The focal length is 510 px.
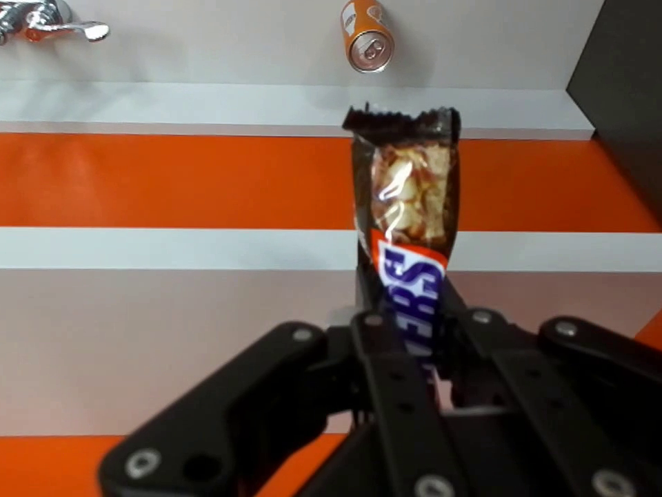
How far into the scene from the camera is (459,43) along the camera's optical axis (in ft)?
2.250

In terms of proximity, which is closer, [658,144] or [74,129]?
[658,144]

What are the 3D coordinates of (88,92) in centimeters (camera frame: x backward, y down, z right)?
(-66.8, -21.0, -32.7)

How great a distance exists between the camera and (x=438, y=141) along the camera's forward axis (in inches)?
5.64

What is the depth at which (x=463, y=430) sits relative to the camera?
0.093 m

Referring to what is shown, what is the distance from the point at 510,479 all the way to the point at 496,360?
0.026 m

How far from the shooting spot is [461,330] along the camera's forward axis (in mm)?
125

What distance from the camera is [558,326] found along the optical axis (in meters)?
0.123

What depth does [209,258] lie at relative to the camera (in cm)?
23.0

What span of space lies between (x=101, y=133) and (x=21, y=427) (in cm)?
40.5

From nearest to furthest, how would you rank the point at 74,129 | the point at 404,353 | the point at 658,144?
the point at 404,353 → the point at 658,144 → the point at 74,129

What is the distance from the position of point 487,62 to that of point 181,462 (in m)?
0.728

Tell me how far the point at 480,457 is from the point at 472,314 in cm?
4.9

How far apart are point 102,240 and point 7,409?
175 mm

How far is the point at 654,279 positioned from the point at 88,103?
0.654 metres

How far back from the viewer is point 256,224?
55.4cm

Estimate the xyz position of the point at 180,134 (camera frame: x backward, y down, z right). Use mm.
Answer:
(-643, -147, -194)

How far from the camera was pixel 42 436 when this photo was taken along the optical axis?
354 mm

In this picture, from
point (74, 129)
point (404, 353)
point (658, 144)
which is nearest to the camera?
point (404, 353)

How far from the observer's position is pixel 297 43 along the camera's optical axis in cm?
67.4

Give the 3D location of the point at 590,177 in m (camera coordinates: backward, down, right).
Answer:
(-0.636, -0.087, 0.317)

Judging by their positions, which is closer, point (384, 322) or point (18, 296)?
point (384, 322)

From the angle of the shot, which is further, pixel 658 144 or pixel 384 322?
pixel 658 144
